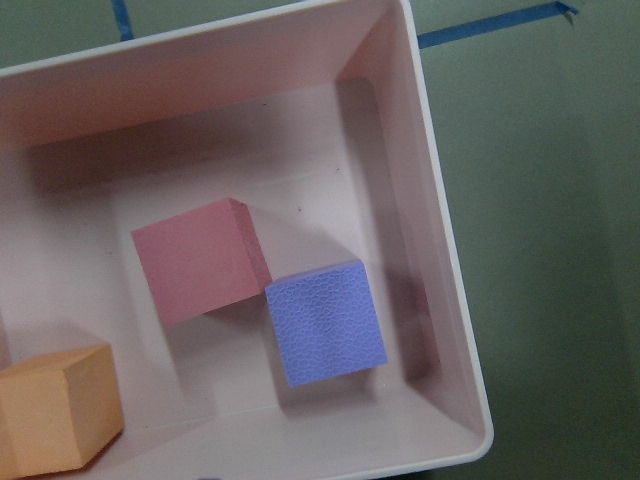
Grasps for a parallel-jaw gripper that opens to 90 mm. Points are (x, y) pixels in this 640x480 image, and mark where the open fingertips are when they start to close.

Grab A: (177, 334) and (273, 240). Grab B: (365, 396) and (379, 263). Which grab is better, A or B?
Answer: A

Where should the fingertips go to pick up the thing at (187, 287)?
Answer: [[251, 318], [281, 251]]

